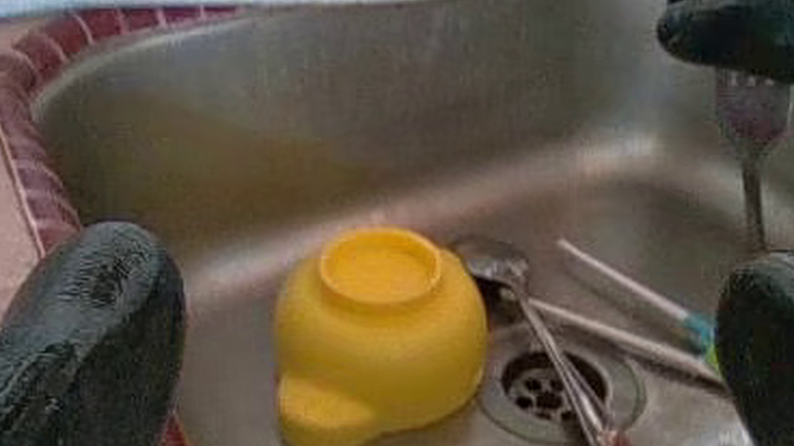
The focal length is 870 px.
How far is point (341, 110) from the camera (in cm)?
45.6
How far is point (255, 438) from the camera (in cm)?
39.0
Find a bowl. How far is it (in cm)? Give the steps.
Pixel: (378, 313)
Endpoints: (277, 346), (486, 334)
Span in pixels = √((486 − 277)² + (346 − 334)²) = 209 px
Actual span ≈ 9.9 cm
Distance = focal length × actual span / span in pixels = 870 × 9.9 / 209 = 41.2 cm
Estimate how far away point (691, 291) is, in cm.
46.8
